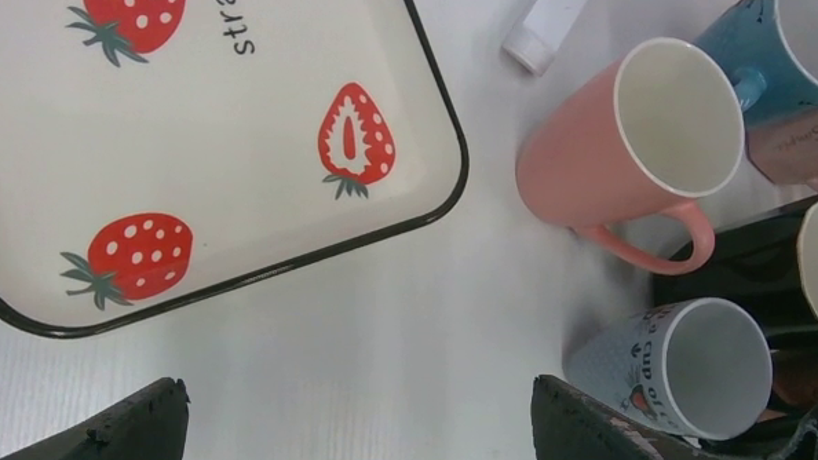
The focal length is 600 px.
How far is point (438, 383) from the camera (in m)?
0.343
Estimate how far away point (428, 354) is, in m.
0.342
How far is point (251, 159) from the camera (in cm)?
32.0
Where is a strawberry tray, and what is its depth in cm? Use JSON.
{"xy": [182, 137], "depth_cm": 31.0}
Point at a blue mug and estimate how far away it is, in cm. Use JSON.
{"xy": [791, 43], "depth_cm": 34.6}
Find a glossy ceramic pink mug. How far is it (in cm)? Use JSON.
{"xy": [645, 135], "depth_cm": 33.7}
